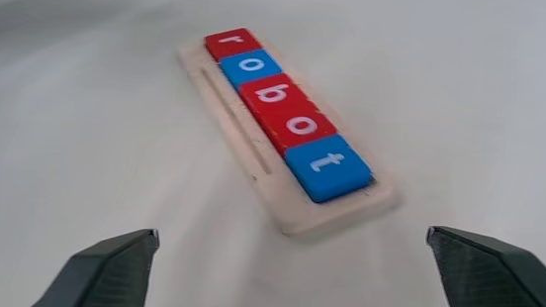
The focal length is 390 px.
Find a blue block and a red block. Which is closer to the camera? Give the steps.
Blue block: pixel (328, 169), depth: about 17.9 cm
Red block: pixel (238, 41), depth: about 25.9 cm
Comparison: 17.9 < 25.9
Answer: blue block
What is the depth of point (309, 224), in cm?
16.9
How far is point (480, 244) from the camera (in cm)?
8.1
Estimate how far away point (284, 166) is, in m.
0.188
